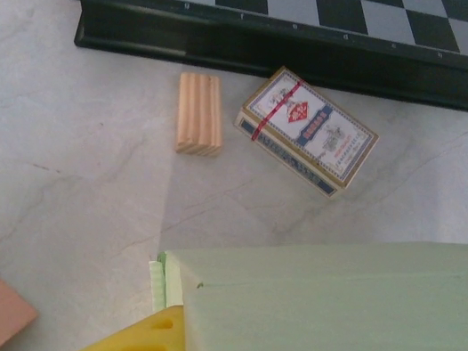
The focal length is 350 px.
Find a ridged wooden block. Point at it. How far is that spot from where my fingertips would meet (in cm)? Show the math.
Where the fingertips would meet: at (191, 328), depth ≈ 9.3 cm
Ridged wooden block: at (200, 114), depth ≈ 23.7 cm
Forward = object depth − fingertip depth = 23.7 − 9.3 = 14.4 cm
Right of the fingertips ≈ 0.7 cm
Down from the fingertips ≈ -9.0 cm
Total distance = √(forward² + right² + down²) = √(14.4² + 0.7² + (-9.0)²) = 17.0 cm
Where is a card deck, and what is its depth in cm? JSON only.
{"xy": [307, 130], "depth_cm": 24.1}
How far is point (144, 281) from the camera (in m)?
0.199
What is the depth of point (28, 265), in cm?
19.2
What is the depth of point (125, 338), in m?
0.073
